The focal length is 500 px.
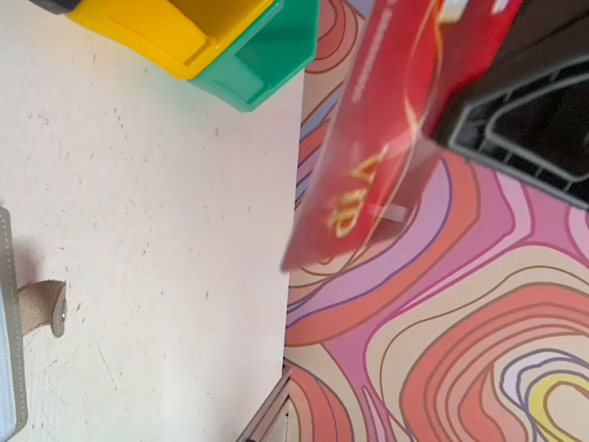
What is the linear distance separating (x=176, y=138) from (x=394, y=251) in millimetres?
483

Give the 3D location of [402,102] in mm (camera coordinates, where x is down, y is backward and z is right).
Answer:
(-31, -154, 27)

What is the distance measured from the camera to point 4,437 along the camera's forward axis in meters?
0.194

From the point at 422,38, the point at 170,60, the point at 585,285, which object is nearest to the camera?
the point at 422,38

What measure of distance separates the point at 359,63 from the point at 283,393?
69.5 centimetres

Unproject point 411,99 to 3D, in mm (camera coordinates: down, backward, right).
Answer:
(-31, -154, 29)

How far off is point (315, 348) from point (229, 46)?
0.591m

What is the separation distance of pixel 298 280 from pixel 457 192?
0.786ft

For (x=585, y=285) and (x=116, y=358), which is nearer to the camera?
(x=116, y=358)

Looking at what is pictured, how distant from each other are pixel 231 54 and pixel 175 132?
7.7cm

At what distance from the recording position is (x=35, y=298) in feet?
0.698

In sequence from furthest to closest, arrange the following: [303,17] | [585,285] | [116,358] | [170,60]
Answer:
[585,285] > [303,17] > [116,358] > [170,60]

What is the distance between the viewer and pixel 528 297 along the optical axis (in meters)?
0.748

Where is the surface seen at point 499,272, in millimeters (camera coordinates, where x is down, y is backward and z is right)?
(61, -753, 243)

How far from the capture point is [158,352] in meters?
0.359

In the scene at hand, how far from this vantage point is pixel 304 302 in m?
0.811

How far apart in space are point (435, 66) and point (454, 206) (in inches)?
24.71

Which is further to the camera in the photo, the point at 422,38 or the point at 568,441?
the point at 568,441

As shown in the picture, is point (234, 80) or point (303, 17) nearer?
point (234, 80)

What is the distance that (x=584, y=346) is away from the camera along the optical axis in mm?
740

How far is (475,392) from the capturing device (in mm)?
770

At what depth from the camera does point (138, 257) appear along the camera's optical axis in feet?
1.042

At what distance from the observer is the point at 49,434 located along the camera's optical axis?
238 millimetres
